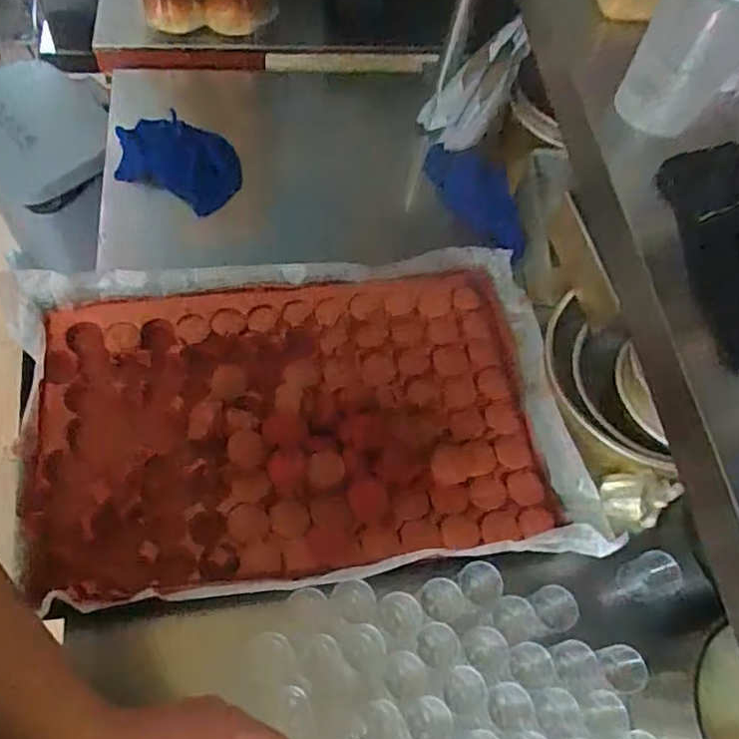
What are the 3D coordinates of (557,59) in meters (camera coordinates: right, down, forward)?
(0.207, -0.344, 0.781)

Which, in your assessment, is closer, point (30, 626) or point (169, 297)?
point (30, 626)

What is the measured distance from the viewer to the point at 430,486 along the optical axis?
0.711 metres

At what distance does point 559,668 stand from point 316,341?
0.448 meters

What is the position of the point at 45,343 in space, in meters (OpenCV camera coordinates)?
(-0.390, -0.031, 0.737)

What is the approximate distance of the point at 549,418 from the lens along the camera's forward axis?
0.783 m

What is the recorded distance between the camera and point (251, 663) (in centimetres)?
59.5

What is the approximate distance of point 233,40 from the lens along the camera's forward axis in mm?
1045

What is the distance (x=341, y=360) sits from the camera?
77.8cm

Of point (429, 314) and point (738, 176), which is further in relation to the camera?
point (429, 314)

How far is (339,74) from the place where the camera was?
111.0 cm

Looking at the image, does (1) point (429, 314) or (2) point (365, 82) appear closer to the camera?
(1) point (429, 314)

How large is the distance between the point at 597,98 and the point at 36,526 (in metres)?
0.701

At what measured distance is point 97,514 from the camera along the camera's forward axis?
646mm

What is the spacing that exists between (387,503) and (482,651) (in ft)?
0.585

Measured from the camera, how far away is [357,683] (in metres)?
0.608

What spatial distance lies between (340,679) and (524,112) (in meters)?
0.802

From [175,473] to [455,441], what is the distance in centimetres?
32.0

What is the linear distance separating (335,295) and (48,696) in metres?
0.571

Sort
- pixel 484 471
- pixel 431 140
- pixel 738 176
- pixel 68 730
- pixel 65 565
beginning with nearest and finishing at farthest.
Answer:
1. pixel 68 730
2. pixel 738 176
3. pixel 65 565
4. pixel 484 471
5. pixel 431 140

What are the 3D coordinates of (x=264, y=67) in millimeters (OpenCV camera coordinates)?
(-177, -494, 1092)

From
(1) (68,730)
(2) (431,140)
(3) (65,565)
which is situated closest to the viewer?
(1) (68,730)

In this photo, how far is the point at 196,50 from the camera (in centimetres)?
105.3
